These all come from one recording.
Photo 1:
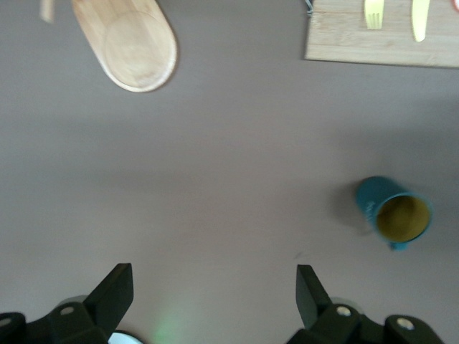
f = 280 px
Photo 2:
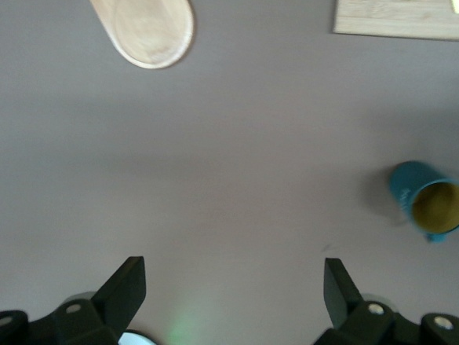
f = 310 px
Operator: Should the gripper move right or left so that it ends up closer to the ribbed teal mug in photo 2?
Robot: Right.
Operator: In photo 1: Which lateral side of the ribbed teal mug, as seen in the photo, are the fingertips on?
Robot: Left.
